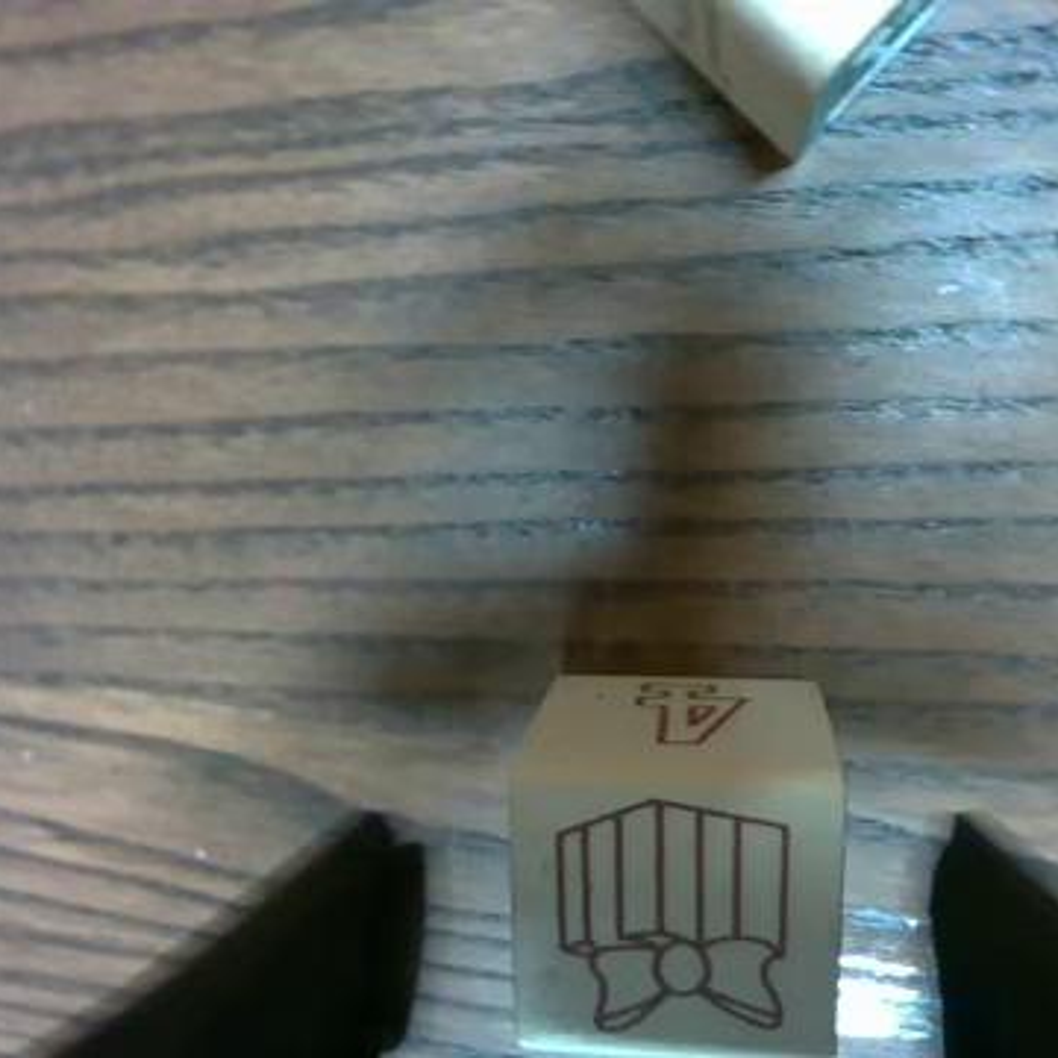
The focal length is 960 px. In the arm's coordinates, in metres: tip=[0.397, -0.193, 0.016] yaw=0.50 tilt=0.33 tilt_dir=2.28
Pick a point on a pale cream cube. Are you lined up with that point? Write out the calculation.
Pale cream cube: pixel (671, 912)
Spot straight below the gripper: (633, 869)
Error right in the image ≈ 0.004 m
Error up in the image ≈ 0.001 m
Image right, in the arm's axes = (cos(yaw), sin(yaw)) = (cos(0.50), sin(0.50)) = (0.878, 0.479)
Image up, in the arm's axes = (-sin(yaw), cos(yaw)) = (-0.479, 0.878)
Move = error right · image right + error up · image up = 0.004 · (0.878, 0.479) + 0.001 · (-0.479, 0.878) = (0.003, 0.003) m
New position = tip + move = (0.397, -0.193) + (0.003, 0.003) = (0.400, -0.190) m
Distance to move = √(0.003² + 0.003²) = 0.004 m
Lined up (within 0.02 m)? 0.004 < 0.02, so yes
